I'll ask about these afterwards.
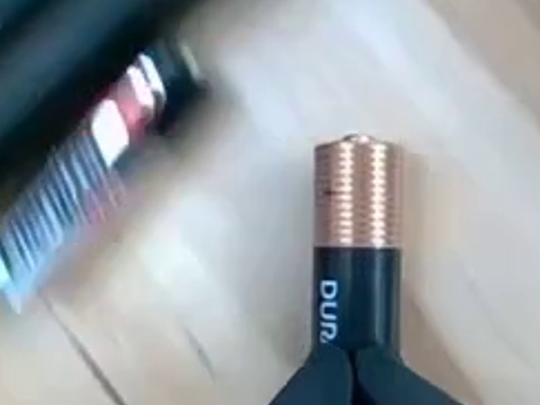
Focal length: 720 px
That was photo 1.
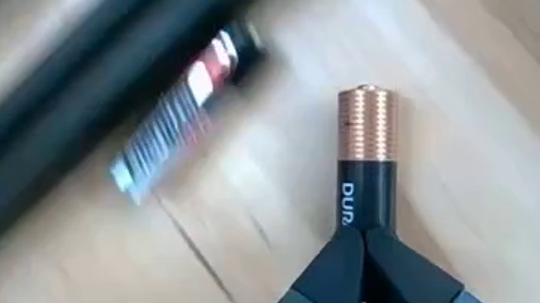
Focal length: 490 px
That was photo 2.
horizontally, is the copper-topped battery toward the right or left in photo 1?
Right.
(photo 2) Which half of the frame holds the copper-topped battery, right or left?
Right.
